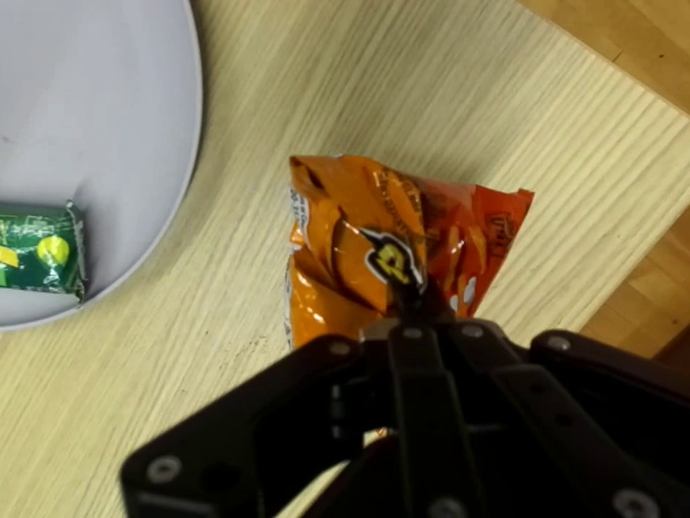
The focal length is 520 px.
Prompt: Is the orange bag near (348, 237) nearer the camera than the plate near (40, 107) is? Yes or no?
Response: yes

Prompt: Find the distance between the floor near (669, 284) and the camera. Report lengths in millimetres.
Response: roughly 1069 millimetres

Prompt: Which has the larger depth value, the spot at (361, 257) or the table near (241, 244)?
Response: the table near (241, 244)

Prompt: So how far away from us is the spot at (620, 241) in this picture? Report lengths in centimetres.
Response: roughly 27.5 centimetres

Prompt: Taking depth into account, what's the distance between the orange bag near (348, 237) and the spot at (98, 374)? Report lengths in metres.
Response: roughly 0.222 metres

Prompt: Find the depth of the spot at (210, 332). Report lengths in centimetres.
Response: roughly 29.5 centimetres

